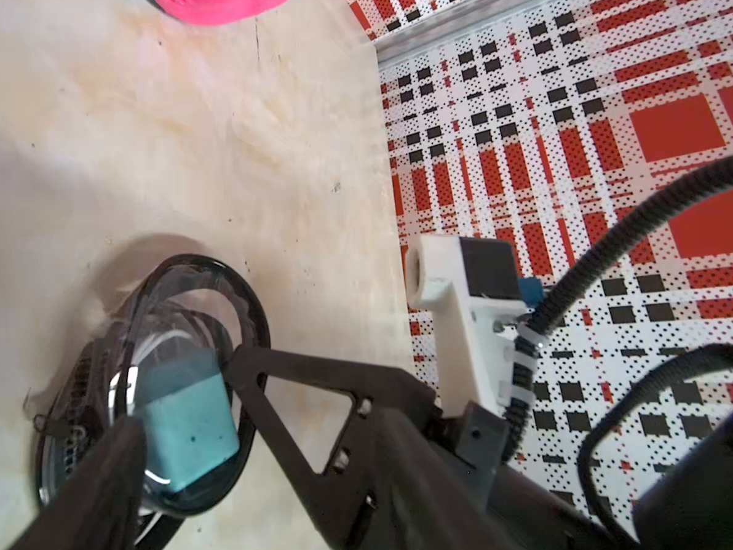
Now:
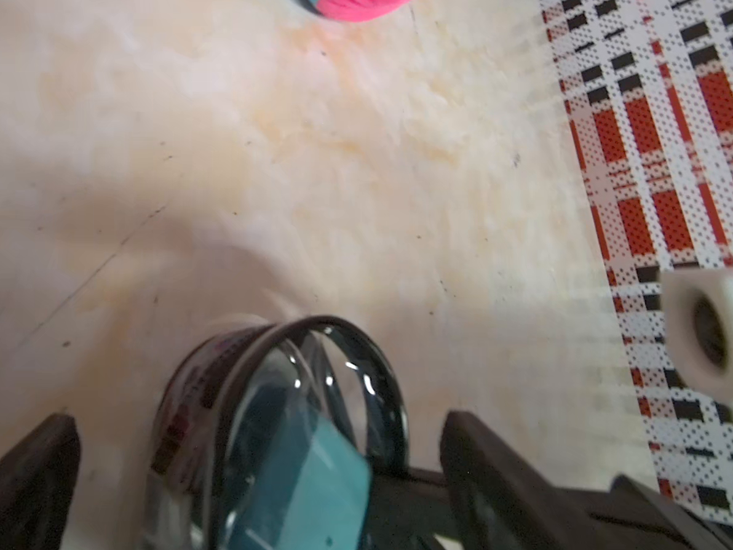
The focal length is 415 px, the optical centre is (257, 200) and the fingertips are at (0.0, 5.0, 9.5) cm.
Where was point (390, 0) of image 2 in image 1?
[209, 4]
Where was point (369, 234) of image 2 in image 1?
[178, 203]
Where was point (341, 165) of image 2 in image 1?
[160, 138]
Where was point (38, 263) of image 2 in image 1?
out of view
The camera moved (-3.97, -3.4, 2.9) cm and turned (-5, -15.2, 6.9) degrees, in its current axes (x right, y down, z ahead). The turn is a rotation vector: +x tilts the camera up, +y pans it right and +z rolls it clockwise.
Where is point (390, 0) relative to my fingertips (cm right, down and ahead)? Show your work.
Same point in image 1: (209, 4)
Lens distortion: small
Corrected for the turn = (209, 4) rotated by (5, 15.2, -6.9) degrees = (293, -41)
Disparity in x = 293 - 390 = -97 px
Pixels from centre = 293 - 257 = 36 px
Depth = (focal length · move right - pixels from centre · move ahead) / disparity = (415 · (-3.97) - 36 · 2.9) / (-97) = (-1647.55 - 104.4) / (-97) = -1751.95 / (-97) = 18.1 cm
Right of the camera ≈ 5.8 cm
Down from the camera ≈ -8.1 cm
Offset = (right, down, depth) - fingertips = (5.8, -8.1, 18.1) - (0.0, 5.0, 9.5) = (5.8, -13.1, 8.6) cm
If I closed now, would that point be between the fingertips? no
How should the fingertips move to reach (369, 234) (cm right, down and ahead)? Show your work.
Same point in image 1: (178, 203)
Lens distortion: small
Corrected for the turn = (178, 203) rotated by (5, 15.2, -6.9) degrees = (288, 170)
Disparity in x = 288 - 369 = -81 px
Pixels from centre = 288 - 257 = 31 px
Depth = (focal length · move right - pixels from centre · move ahead) / disparity = (415 · (-3.97) - 31 · 2.9) / (-81) = (-1647.55 - 89.9) / (-81) = -1737.45 / (-81) = 21.4 cm
Right of the camera ≈ 5.8 cm
Down from the camera ≈ 1.6 cm
Offset = (right, down, depth) - fingertips = (5.8, 1.6, 21.4) - (0.0, 5.0, 9.5) = (5.8, -3.4, 11.9) cm
If I closed now, would that point be between the fingertips? no
